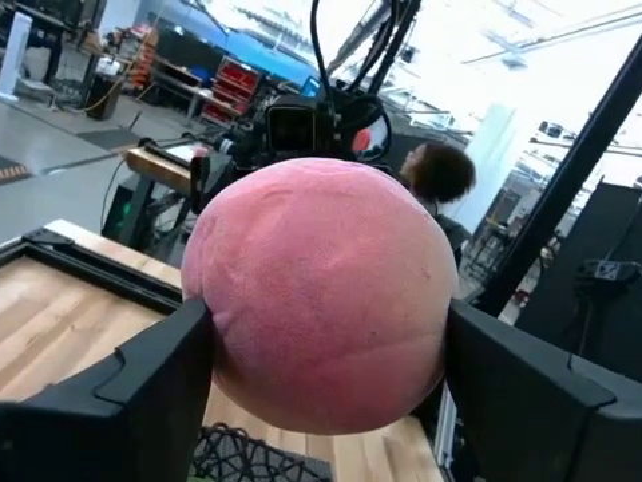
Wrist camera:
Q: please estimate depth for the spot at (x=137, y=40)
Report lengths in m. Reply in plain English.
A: From the lens, the spot at (x=137, y=40) is about 5.04 m away.
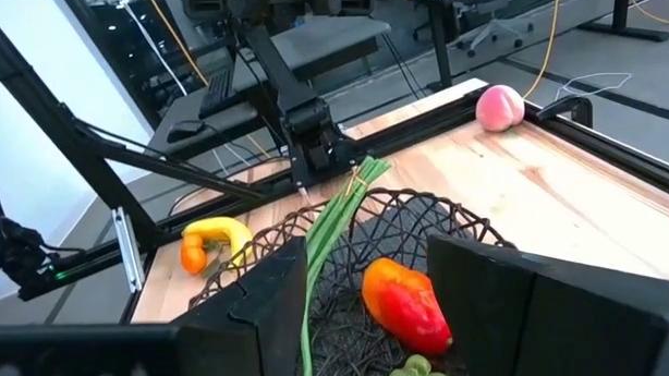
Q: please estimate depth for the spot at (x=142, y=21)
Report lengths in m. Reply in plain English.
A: From the lens, the spot at (x=142, y=21) is about 3.13 m away.
